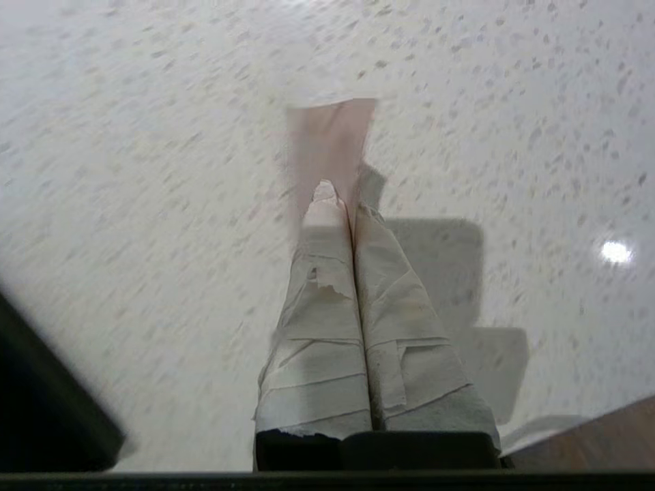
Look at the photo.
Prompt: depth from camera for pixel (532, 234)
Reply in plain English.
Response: The distance between the lens and pixel (532, 234) is 0.187 meters.

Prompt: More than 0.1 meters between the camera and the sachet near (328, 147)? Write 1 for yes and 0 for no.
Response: 1

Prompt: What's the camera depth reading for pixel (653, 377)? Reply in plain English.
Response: The range from the camera to pixel (653, 377) is 0.201 meters.

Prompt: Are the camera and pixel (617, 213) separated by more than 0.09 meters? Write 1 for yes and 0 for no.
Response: 1

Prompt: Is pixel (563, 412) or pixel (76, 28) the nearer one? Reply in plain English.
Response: Checking pixel (563, 412) against pixel (76, 28), the one with less depth is pixel (76, 28).

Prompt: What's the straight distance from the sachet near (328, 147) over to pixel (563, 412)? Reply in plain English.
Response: A string stretched from the sachet near (328, 147) to pixel (563, 412) would measure 0.165 meters.

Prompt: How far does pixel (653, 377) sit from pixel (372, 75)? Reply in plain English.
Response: Measured point to point, pixel (372, 75) and pixel (653, 377) are 0.183 meters apart.

